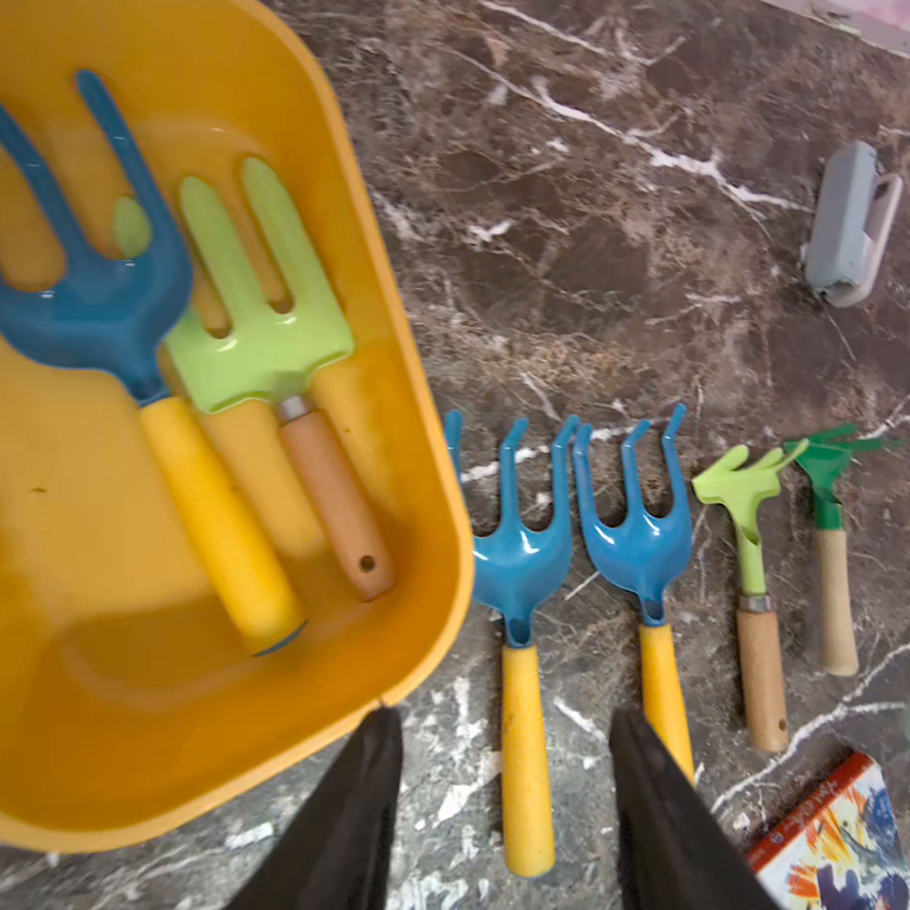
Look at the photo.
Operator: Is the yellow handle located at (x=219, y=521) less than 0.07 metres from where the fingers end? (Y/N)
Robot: N
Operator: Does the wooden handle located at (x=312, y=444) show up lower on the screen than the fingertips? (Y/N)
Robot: N
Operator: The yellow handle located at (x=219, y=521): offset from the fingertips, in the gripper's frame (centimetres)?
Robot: left: 11.4, down: 3.1, forward: 10.8
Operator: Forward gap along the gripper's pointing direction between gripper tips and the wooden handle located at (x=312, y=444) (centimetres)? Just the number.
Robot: 13.4
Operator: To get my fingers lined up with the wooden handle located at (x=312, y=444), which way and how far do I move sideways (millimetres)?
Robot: left: 83
